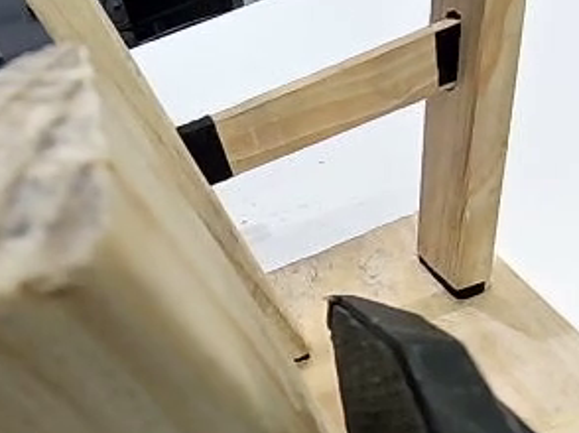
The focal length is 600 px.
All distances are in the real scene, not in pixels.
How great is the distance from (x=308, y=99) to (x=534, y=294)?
0.513 feet

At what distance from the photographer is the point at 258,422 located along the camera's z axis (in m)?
0.060

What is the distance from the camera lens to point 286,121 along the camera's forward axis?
0.761ft

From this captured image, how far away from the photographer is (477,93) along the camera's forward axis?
9.46 inches

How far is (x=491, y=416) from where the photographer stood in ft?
0.205

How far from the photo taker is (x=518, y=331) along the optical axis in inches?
11.24

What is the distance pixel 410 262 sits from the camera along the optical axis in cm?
33.8

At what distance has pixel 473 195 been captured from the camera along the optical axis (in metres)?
0.269

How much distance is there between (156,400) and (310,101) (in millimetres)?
190

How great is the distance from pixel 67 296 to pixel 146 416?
0.053 ft

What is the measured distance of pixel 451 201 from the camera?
0.916ft

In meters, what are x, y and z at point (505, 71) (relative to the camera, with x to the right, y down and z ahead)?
(0.078, -0.052, 0.239)

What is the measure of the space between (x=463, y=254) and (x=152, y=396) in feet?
0.839

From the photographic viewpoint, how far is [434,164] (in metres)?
0.282

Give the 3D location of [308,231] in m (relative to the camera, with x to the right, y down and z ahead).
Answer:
(0.011, 0.010, 0.386)

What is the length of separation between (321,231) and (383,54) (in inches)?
6.52

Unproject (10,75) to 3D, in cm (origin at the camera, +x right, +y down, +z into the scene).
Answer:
(-3.1, -1.6, 6.5)

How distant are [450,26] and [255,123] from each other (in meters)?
0.078
